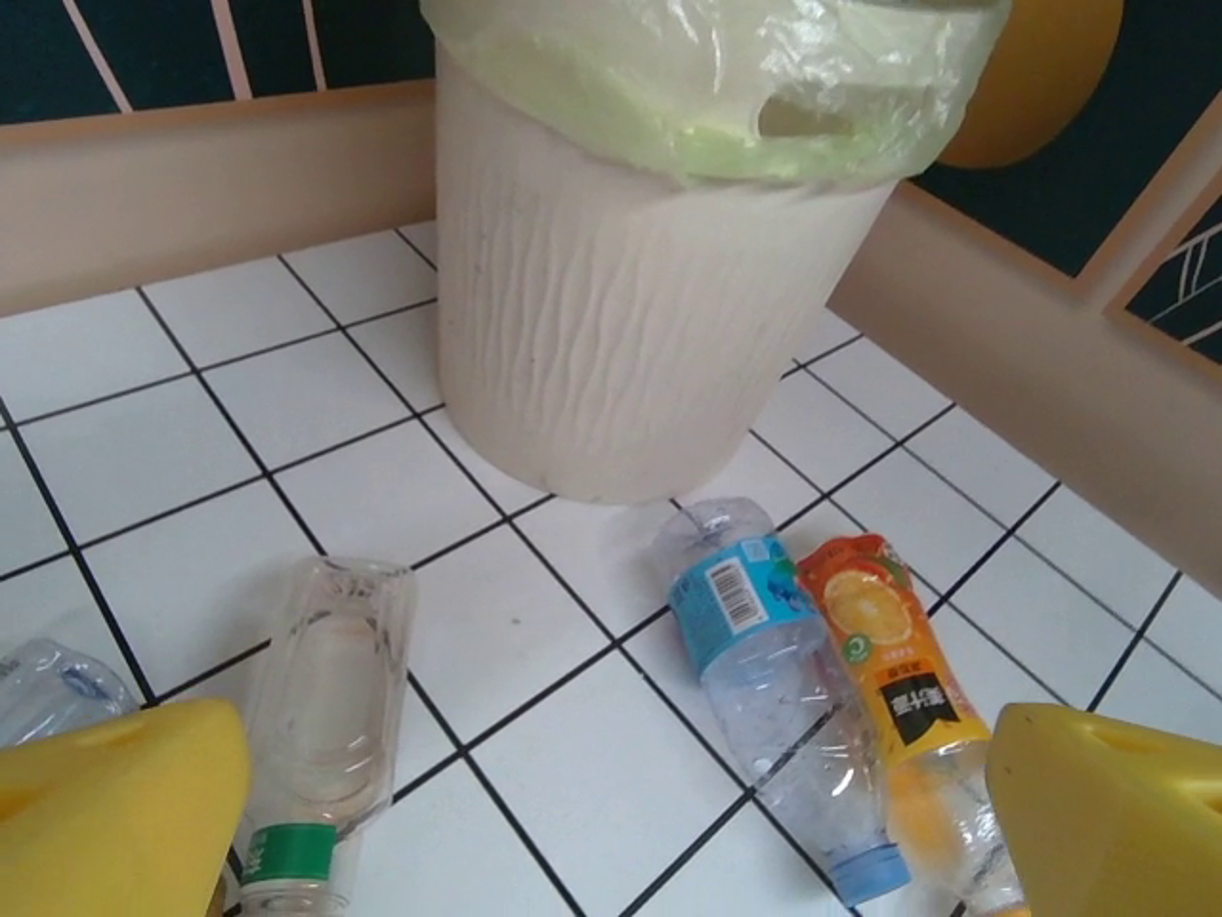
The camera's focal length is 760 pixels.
Measured end to end, the green label seen at (287, 851) is approximately 1.2 inches.
Comparing the orange-label bottle with the green label seen at (287, 851), the object at greater depth is the orange-label bottle.
